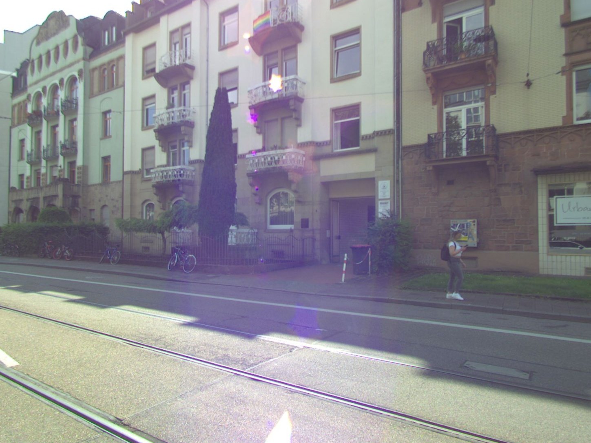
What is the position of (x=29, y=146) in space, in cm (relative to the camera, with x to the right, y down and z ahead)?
(-2497, -681, 3590)

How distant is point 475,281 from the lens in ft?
39.0

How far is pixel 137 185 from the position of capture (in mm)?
27816

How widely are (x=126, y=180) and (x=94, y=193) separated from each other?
14.9 feet

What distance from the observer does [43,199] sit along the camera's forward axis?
3092cm

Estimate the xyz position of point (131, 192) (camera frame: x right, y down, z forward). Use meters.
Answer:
(-11.58, -1.98, 27.82)

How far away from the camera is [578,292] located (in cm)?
1010

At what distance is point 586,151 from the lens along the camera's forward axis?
48.0 ft

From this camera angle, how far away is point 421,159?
687 inches

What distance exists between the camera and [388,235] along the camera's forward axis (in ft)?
50.5

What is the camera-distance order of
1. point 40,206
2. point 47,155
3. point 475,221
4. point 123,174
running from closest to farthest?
point 475,221
point 123,174
point 40,206
point 47,155

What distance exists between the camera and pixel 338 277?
14.5 meters

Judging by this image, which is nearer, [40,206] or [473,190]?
[473,190]

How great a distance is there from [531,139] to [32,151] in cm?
3886

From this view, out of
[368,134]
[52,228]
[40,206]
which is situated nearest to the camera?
[368,134]

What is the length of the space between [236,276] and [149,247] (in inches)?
562

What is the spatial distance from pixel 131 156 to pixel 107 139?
358 cm

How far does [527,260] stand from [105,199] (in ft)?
88.4

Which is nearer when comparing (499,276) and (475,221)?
(499,276)

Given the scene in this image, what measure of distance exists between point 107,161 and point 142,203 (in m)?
5.61

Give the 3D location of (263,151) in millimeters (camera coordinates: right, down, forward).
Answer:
(-1587, -3336, 19942)

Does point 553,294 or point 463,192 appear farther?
point 463,192

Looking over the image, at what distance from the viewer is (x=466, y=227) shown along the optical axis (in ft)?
53.1
